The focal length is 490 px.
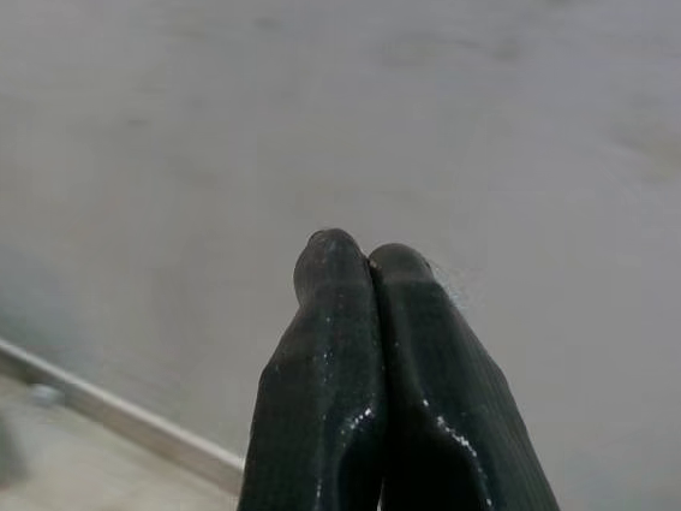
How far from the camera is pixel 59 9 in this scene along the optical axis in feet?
2.40

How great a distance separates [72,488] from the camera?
0.88m

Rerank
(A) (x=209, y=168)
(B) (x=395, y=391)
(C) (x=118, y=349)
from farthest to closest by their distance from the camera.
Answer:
1. (C) (x=118, y=349)
2. (A) (x=209, y=168)
3. (B) (x=395, y=391)

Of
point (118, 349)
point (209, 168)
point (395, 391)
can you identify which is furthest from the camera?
point (118, 349)

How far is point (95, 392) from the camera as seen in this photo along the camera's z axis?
38.64 inches

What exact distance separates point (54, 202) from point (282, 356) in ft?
2.98

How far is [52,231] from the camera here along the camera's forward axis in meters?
0.85

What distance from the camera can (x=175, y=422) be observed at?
3.064 ft

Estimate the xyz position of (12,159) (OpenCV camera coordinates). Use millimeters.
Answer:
(-567, -166, 825)

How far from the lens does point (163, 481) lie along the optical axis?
0.93 metres

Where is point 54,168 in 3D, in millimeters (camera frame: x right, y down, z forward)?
(-482, -146, 805)

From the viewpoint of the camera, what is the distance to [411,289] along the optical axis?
74 millimetres

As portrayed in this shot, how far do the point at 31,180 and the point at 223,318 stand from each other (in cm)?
41.5

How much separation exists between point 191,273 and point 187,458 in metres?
0.40

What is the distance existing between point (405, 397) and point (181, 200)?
0.76 m

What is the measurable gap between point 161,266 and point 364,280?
78.2cm

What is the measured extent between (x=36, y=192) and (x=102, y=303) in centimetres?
22.2

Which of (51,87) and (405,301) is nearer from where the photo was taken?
(405,301)

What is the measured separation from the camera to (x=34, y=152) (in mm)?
807

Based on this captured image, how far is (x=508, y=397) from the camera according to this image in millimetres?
64

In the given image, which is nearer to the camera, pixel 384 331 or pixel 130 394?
pixel 384 331

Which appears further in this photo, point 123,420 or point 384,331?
point 123,420

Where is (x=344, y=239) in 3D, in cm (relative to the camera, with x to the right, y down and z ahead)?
(0.0, -0.3, 9.3)
